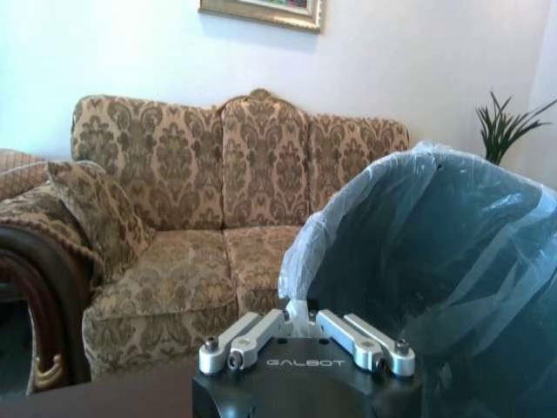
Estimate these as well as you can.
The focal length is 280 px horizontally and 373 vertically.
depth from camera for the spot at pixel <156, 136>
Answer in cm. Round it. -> It's roughly 151cm from the lens.
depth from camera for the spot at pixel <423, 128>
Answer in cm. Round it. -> It's roughly 235cm from the lens.
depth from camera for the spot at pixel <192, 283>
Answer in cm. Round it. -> It's roughly 111cm from the lens.
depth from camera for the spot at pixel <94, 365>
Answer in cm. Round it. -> It's roughly 99cm from the lens.
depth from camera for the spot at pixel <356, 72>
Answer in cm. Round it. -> It's roughly 210cm from the lens.
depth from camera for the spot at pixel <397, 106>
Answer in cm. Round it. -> It's roughly 225cm from the lens.
